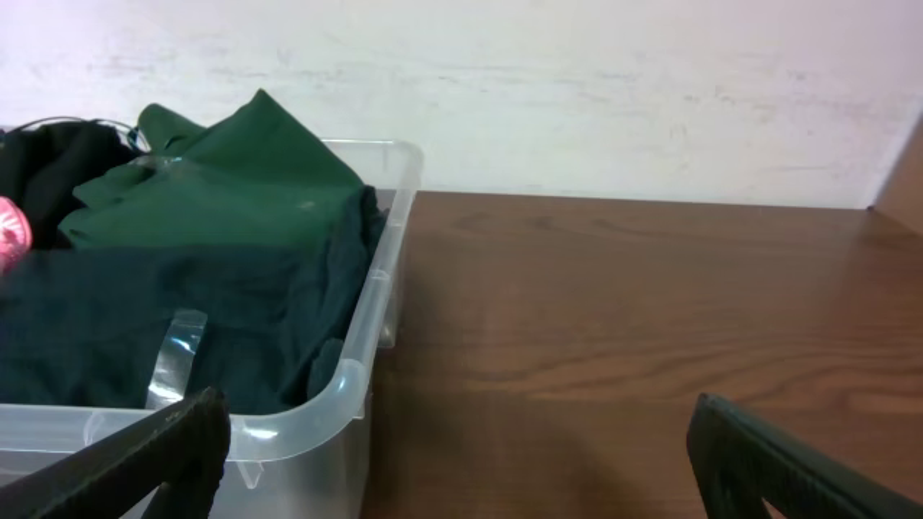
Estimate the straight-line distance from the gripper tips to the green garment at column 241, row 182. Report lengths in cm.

25.3 centimetres

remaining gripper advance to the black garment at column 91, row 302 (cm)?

10.1 centimetres

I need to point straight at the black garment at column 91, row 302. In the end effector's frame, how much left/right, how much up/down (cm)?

left by 15.8 centimetres / down by 2.9 centimetres

